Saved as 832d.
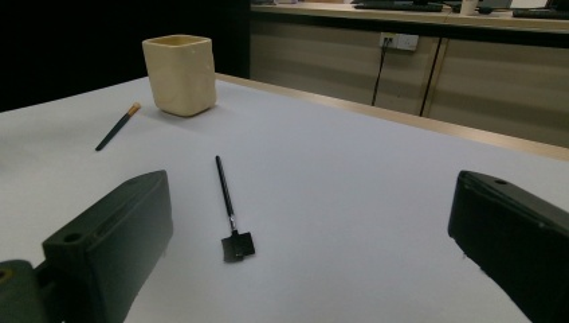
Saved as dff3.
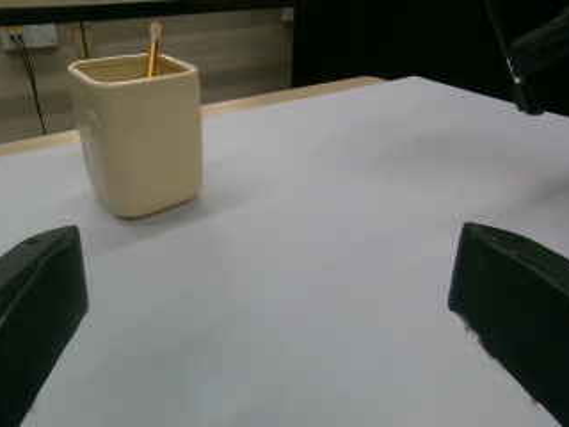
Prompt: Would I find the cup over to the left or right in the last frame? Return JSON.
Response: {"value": "left"}

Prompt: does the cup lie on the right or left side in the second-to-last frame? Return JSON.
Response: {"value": "left"}

